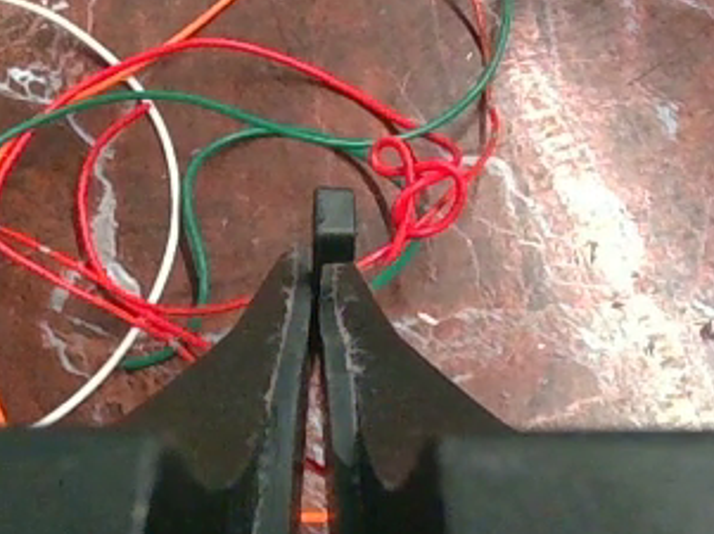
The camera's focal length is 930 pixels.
how far is it pixel x=252, y=141 to pixel x=653, y=79
(in centimeters) Leave out the unit.
=> 9
how far apart pixel x=224, y=409 and pixel x=74, y=407
(in centimeters) Leave out the unit.
=> 11
Could you work out the distance between pixel x=589, y=331 and pixel x=620, y=29? (in centimeters) Leave out the unit.
=> 8
What's the depth to pixel x=252, y=141? (in centimeters) Leave out the unit.
=> 21
Estimate the camera's range to pixel x=224, y=409. (in centimeters) Leave out the unit.
=> 9
